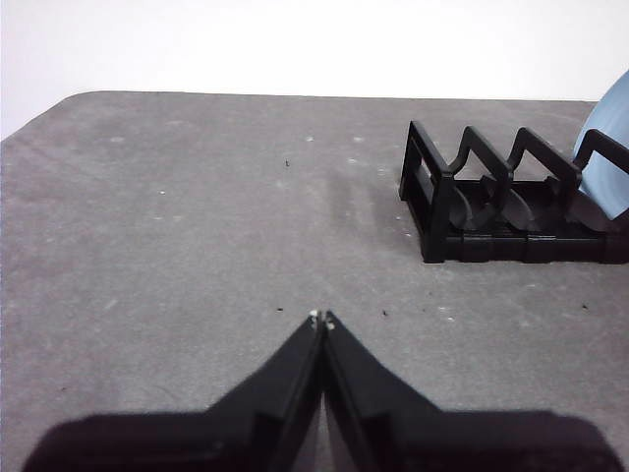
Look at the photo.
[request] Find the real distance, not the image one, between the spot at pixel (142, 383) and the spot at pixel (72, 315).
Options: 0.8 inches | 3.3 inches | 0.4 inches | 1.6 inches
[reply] 3.3 inches
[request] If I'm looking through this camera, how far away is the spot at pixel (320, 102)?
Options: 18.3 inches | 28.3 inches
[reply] 28.3 inches
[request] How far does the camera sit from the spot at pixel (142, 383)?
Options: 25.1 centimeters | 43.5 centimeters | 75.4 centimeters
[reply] 25.1 centimeters
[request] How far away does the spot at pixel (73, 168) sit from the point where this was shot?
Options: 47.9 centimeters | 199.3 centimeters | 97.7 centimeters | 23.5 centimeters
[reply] 47.9 centimeters
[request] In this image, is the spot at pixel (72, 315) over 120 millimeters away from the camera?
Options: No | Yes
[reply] Yes
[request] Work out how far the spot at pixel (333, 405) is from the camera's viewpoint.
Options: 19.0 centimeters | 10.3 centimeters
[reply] 10.3 centimeters
